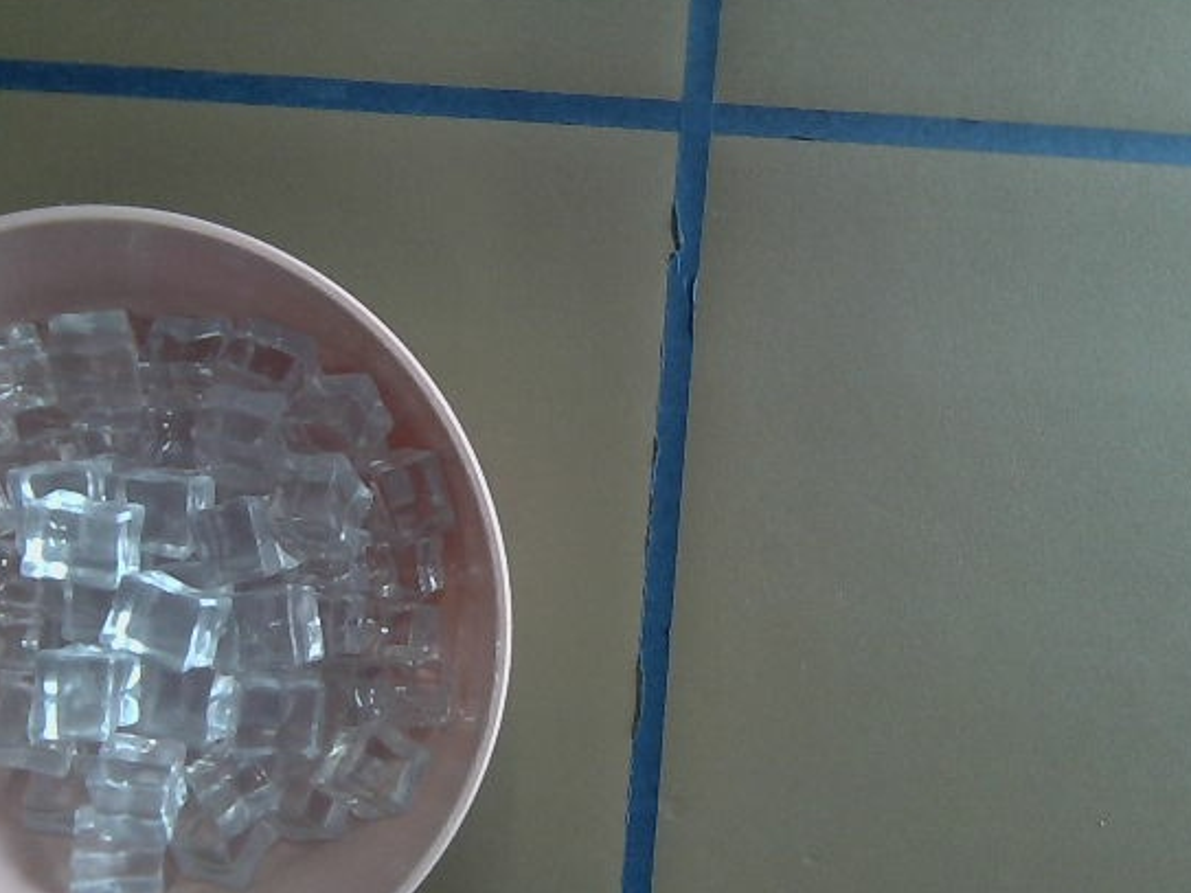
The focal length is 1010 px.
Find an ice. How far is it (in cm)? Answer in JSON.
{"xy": [77, 538], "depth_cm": 27.8}
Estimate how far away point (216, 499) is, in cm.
29.0
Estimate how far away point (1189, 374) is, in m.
0.333
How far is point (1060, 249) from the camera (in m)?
0.332
